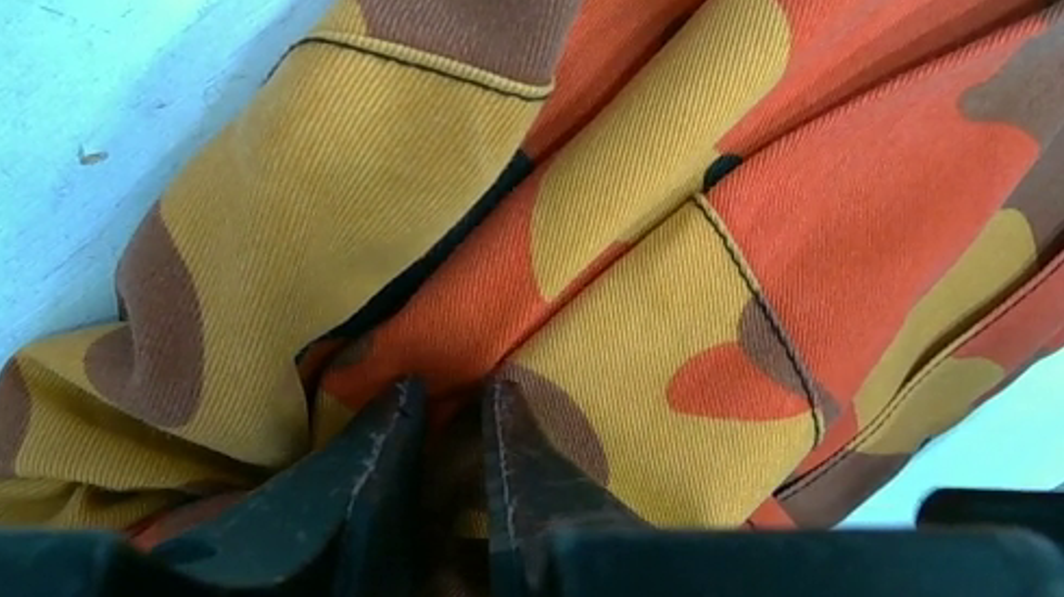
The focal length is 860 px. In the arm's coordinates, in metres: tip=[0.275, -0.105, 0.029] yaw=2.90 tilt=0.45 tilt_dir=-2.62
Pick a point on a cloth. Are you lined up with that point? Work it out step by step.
Cloth: at (763, 120)
Spot straight below the gripper: (452, 399)
Error right in the picture ~ 0.050 m
Error up in the picture ~ 0.046 m
Picture right, in the arm's axes = (cos(yaw), sin(yaw)) = (cos(2.90), sin(2.90)) = (-0.971, 0.239)
Picture up, in the arm's axes = (-sin(yaw), cos(yaw)) = (-0.239, -0.971)
Move = error right * picture right + error up * picture up = 0.050 * (-0.971, 0.239) + 0.046 * (-0.239, -0.971) = (-0.060, -0.033) m
Goal = tip + move = (0.275, -0.105) + (-0.060, -0.033) = (0.215, -0.138) m
Distance to move = sqrt((-0.060)**2 + (-0.033)**2) = 0.068 m
Lined up (within 0.02 m)? 0.068 >= 0.02, so no
